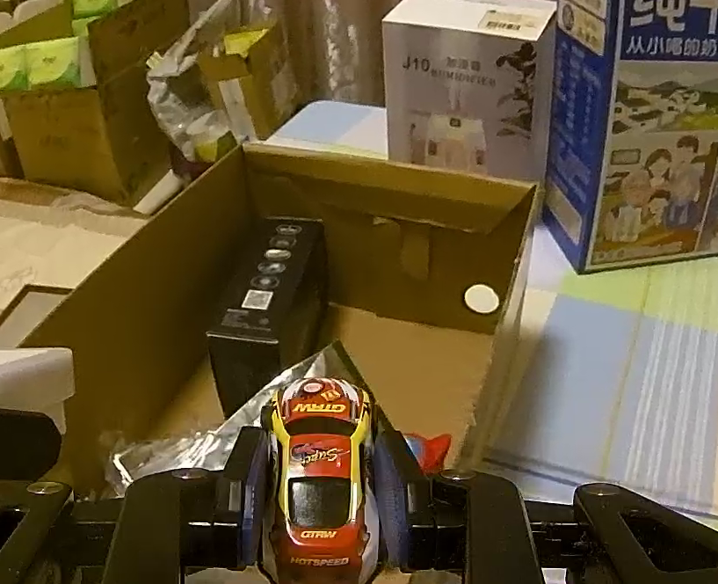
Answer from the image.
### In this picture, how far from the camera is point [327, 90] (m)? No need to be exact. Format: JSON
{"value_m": 1.78}

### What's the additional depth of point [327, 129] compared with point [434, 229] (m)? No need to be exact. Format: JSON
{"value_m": 0.32}

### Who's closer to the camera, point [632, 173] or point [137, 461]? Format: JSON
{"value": "point [137, 461]"}

